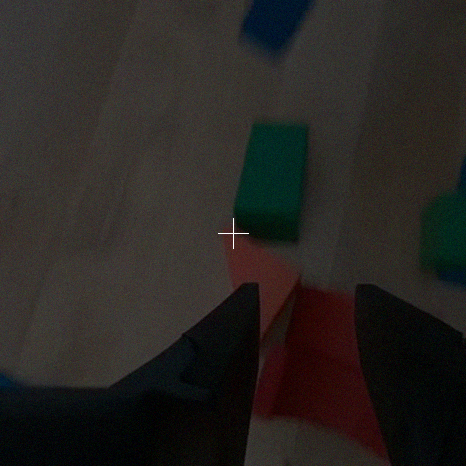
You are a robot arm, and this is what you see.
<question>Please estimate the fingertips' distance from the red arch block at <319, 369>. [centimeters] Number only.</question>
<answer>8.4</answer>
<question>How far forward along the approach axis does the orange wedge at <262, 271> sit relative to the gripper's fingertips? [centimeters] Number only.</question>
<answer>6.3</answer>
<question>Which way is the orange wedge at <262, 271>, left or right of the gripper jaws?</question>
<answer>left</answer>
